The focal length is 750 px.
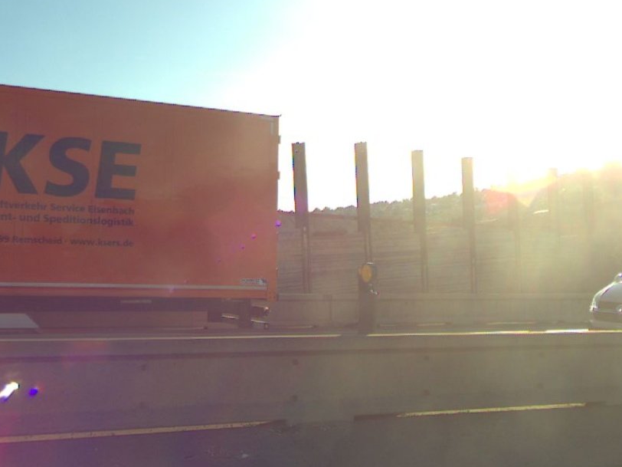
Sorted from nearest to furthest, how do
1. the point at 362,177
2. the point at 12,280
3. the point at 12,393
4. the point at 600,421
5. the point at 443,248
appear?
the point at 12,393 < the point at 600,421 < the point at 12,280 < the point at 362,177 < the point at 443,248

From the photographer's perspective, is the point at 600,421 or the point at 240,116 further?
the point at 240,116

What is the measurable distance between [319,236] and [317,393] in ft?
21.1

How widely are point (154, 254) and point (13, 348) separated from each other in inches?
243

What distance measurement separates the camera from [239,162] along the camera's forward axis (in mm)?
12935

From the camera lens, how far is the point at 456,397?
26.4ft

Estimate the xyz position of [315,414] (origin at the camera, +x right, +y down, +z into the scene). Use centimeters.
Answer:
(3, 166, 723)

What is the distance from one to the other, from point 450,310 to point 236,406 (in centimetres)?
1490

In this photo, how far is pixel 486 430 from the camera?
7128 mm

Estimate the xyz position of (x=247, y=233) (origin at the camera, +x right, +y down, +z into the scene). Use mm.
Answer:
(-1112, 2, 12944)

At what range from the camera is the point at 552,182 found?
37778mm

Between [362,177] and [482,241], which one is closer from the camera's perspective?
[362,177]

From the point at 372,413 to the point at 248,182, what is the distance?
246 inches

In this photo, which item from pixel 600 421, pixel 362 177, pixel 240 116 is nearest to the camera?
pixel 600 421

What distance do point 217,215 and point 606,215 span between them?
31.9 m

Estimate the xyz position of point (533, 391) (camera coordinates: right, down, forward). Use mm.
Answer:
(2377, 1652, 8567)

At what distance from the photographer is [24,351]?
19.6ft

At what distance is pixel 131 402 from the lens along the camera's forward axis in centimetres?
643

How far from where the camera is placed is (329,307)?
63.5 ft

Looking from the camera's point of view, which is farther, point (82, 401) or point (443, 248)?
point (443, 248)

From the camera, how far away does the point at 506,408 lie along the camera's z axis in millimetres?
8311

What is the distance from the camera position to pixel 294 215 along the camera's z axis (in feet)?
44.1

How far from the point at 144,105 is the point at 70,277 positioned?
2906 mm
